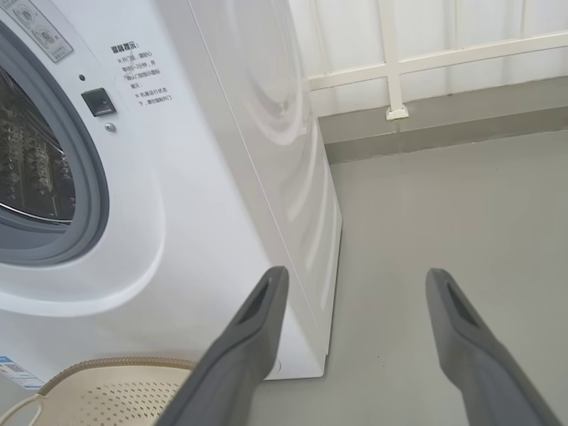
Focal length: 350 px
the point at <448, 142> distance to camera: 981mm.
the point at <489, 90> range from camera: 1067mm.
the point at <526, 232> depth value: 622mm.
